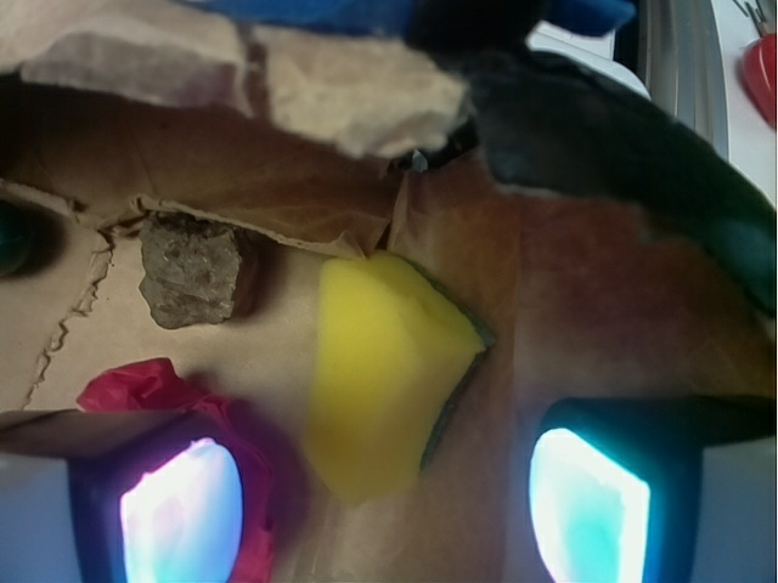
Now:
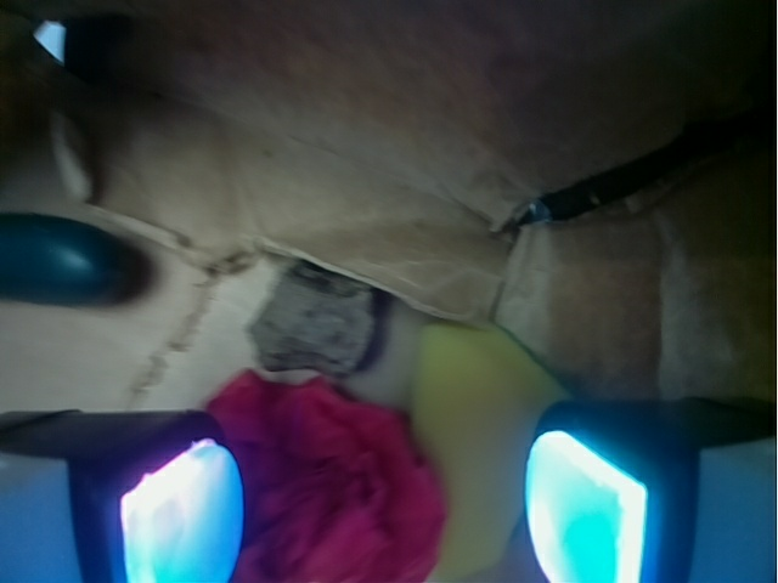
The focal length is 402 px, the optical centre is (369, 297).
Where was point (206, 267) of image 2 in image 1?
[100, 231]
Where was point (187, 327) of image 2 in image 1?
[88, 292]
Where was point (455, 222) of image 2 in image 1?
[346, 174]
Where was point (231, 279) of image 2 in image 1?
[125, 243]
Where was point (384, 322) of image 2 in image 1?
[278, 273]
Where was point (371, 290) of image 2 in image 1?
[235, 229]
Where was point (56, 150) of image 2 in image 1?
out of view
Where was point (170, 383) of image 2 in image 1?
[73, 346]
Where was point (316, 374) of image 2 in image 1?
[210, 326]
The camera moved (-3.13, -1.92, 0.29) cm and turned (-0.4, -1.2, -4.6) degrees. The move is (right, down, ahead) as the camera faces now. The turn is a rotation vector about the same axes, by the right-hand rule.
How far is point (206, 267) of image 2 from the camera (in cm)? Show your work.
Match in image 1: (100, 231)
Lens distortion: too large to triangulate
Depth by eye ≈ 12.9 cm
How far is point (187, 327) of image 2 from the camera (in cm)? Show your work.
Match in image 1: (88, 292)
Lens distortion: too large to triangulate
Depth by eye ≈ 12.5 cm
